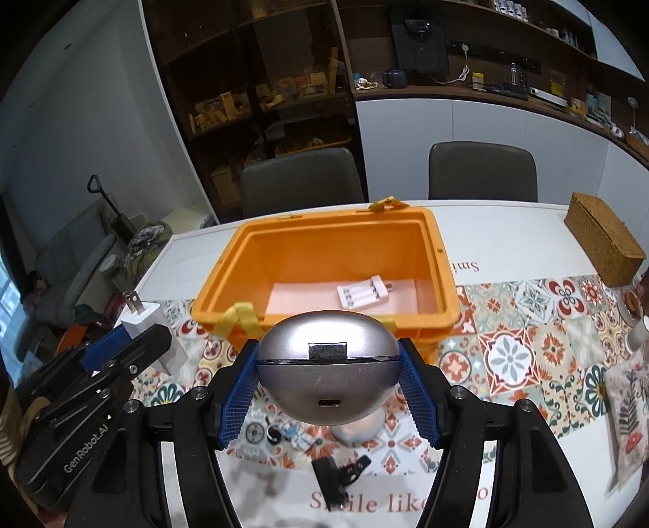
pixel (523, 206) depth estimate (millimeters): 523
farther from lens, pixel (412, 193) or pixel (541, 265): pixel (412, 193)
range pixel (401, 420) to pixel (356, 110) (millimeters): 990
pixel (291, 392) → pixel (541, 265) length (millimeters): 551
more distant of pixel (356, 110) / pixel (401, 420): pixel (356, 110)
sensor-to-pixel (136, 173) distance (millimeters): 1372
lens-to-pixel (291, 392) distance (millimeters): 91
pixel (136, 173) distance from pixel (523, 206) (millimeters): 2275
